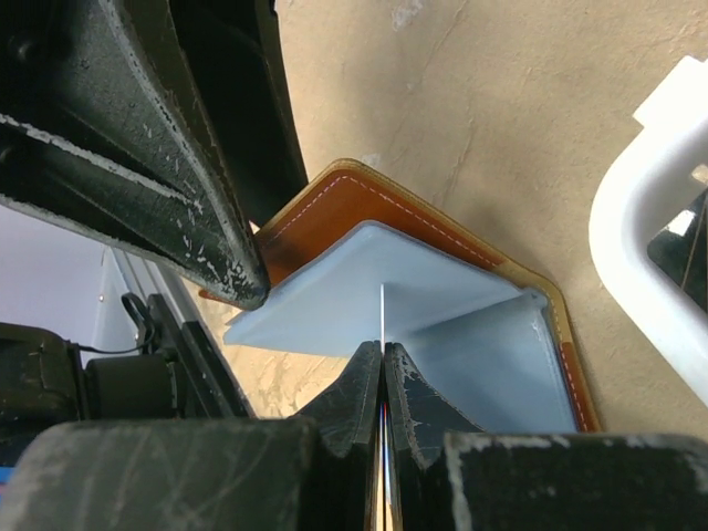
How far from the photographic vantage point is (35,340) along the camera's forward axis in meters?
0.33

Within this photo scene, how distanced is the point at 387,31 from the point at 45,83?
14.8 cm

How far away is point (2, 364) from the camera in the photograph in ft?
1.01

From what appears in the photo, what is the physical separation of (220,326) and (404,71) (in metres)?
0.23

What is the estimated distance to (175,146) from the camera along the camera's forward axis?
12.0 centimetres

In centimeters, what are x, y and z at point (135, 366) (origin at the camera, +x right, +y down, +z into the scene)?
(-16.2, 7.6, 36.9)

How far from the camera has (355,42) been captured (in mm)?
239

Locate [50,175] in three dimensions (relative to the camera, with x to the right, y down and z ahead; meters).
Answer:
(-0.081, -0.024, 0.134)

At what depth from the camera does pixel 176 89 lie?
0.11 metres

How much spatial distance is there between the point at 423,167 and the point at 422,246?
8.5 centimetres

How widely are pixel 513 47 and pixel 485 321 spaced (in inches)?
3.85

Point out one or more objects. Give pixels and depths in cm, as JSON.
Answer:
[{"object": "thin credit card", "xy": [383, 315], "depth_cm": 14.5}, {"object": "card holder", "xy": [350, 199], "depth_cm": 12.2}, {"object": "white tray", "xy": [648, 271], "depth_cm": 9.3}, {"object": "tabletop", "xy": [488, 100], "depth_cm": 17.4}]

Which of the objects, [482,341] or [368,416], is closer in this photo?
[368,416]

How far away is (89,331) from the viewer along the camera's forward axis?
0.66 m

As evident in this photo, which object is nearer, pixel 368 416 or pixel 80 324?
pixel 368 416

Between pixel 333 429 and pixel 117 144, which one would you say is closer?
pixel 333 429

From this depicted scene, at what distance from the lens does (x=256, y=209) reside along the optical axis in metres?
0.17

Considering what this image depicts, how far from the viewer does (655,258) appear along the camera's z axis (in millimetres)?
94
